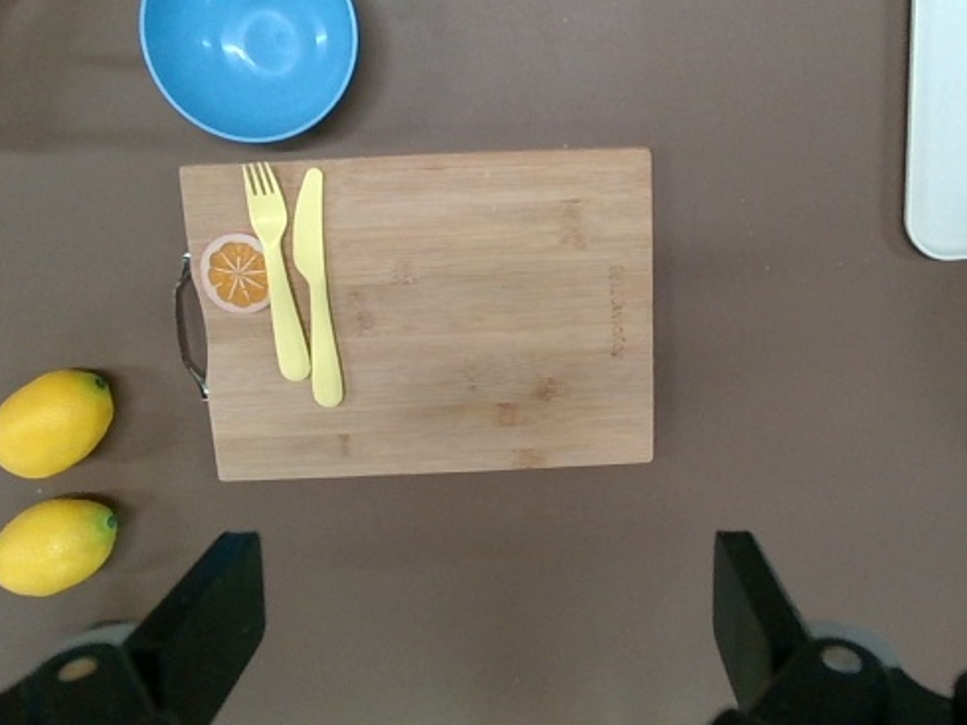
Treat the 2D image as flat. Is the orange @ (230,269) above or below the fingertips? Above
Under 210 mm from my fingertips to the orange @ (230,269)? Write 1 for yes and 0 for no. 0
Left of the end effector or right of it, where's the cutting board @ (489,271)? Left
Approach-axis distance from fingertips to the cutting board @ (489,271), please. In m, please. 0.389 m
